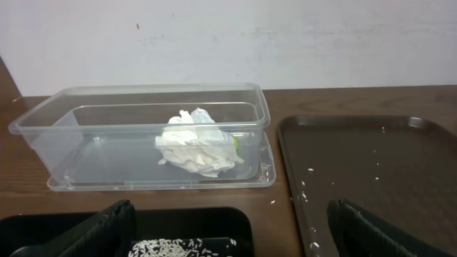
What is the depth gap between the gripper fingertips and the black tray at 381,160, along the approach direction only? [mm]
232
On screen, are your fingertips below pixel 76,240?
no
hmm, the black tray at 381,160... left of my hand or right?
right
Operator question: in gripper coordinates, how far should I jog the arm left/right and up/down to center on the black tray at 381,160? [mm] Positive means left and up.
-238, -131
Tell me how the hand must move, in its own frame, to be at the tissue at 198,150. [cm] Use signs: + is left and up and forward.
4.3, -9.5, 20.4
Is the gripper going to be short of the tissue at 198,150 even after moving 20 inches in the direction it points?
no
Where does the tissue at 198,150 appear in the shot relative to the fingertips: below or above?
above
